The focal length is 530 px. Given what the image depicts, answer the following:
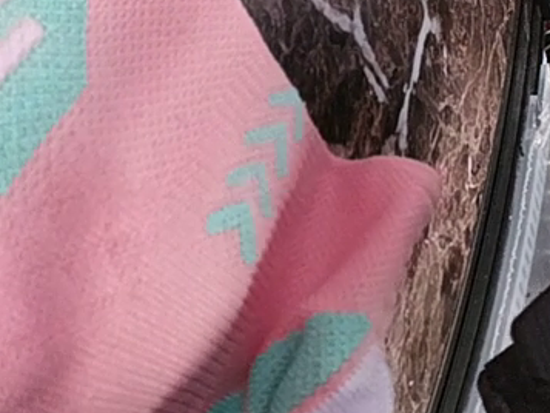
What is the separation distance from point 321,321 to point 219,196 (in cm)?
2.8

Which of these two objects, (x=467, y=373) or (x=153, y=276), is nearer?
(x=153, y=276)

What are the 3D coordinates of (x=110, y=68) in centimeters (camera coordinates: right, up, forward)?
(-2.3, 1.9, 7.1)

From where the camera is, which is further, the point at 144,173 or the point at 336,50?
the point at 336,50

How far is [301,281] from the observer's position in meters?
0.102

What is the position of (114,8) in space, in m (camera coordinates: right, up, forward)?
(-0.023, 0.028, 0.070)

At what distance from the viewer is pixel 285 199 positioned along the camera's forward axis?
0.106m

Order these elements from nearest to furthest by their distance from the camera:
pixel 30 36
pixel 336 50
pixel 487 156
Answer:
pixel 30 36, pixel 336 50, pixel 487 156

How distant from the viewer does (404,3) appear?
0.170m

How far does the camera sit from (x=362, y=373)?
89mm

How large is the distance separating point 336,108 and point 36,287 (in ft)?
0.319

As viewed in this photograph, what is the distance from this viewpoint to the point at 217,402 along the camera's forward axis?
0.304 ft

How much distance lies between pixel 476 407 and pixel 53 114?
26.5 centimetres

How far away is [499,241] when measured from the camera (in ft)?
0.917

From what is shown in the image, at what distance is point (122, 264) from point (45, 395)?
0.85 inches

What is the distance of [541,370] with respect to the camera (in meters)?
0.089

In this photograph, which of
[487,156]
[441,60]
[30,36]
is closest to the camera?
[30,36]

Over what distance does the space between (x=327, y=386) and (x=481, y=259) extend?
7.65 inches

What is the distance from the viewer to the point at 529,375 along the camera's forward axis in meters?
0.091

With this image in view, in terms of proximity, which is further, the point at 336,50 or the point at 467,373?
the point at 467,373

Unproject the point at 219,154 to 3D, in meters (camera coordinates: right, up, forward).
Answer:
(-0.009, 0.009, 0.090)

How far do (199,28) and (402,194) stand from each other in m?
0.054

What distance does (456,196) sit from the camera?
21.7 cm
